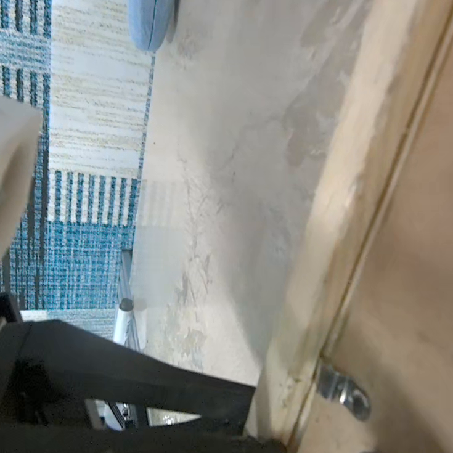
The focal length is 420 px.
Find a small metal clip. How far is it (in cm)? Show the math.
Location: (345, 395)
Edge pixels: (316, 374), (371, 409)
Size in the image = sqrt((371 - 316)**2 + (409 - 374)**2) = 65 px
Physical size ~ 1.7 cm
Distance from the camera = focal length * physical size / size in the image = 420 * 1.7 / 65 = 11.0 cm
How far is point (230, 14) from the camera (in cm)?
22.1
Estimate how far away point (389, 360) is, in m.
0.095
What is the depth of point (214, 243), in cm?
23.4
